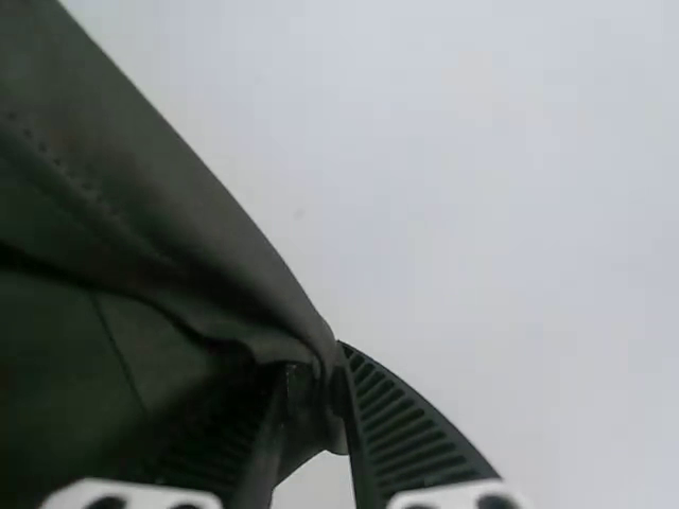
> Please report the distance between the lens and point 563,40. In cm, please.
25.9 cm
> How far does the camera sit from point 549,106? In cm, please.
26.5 cm
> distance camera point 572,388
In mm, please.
289 mm
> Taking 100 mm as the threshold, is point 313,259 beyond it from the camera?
yes
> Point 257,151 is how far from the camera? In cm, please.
29.0 cm
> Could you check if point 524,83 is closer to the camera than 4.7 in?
no
